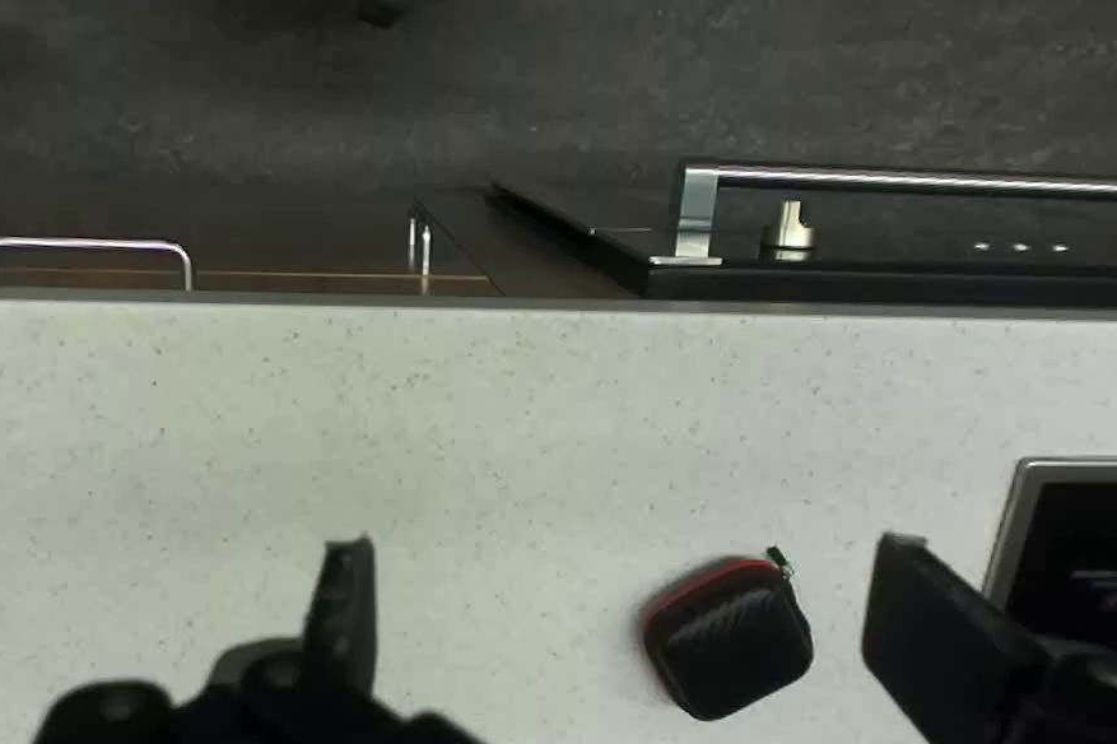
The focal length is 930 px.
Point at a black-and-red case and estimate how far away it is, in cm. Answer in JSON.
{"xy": [729, 638], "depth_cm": 44.8}
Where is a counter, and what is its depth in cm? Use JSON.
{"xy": [64, 511], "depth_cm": 41.6}
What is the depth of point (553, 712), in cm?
48.4
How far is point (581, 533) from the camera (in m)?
0.449
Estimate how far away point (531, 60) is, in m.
1.330
